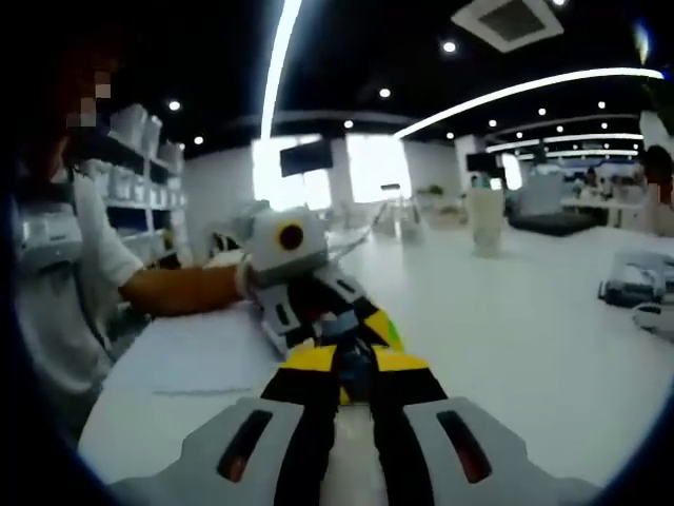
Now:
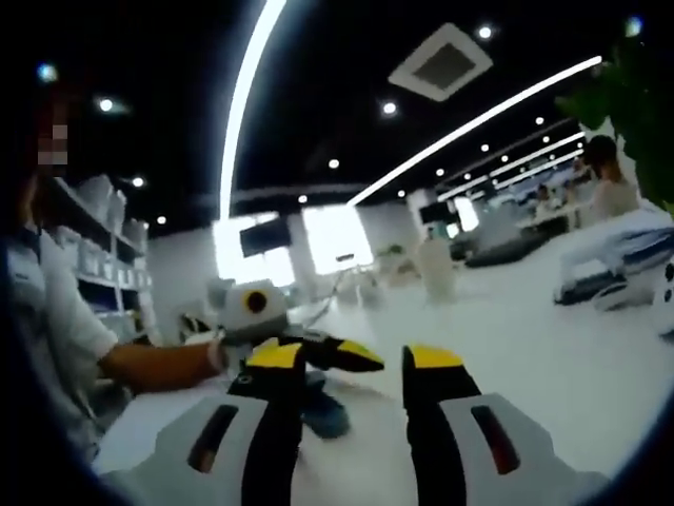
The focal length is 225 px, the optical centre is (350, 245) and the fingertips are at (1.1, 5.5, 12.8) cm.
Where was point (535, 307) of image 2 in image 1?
[578, 291]
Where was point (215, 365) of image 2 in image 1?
[240, 291]
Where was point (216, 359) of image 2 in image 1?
[242, 286]
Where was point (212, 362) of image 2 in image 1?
[237, 287]
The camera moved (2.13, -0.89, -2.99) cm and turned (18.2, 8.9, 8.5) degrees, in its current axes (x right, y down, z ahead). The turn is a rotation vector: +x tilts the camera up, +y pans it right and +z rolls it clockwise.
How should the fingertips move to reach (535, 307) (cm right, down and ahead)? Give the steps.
Match in image 1: (578, 291)
Lens distortion: too large to triangulate
Estimated depth ≈ 21.8 cm
Right of the camera ≈ 25.1 cm
Down from the camera ≈ 8.4 cm
Offset = (right, down, depth) − fingertips = (25.1, 8.4, 21.8) − (1.1, 5.5, 12.8) = (24.0, 2.9, 9.0) cm
Is that point where the fingertips would close? no
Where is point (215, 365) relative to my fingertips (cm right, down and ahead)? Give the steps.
Match in image 1: (240, 291)
Lens distortion: too large to triangulate
Estimated depth ≈ 24.6 cm
Right of the camera ≈ -19.4 cm
Down from the camera ≈ 17.2 cm
Offset = (right, down, depth) − fingertips = (-19.4, 17.2, 24.6) − (1.1, 5.5, 12.8) = (-20.5, 11.7, 11.8) cm
Is that point where the fingertips would close? no
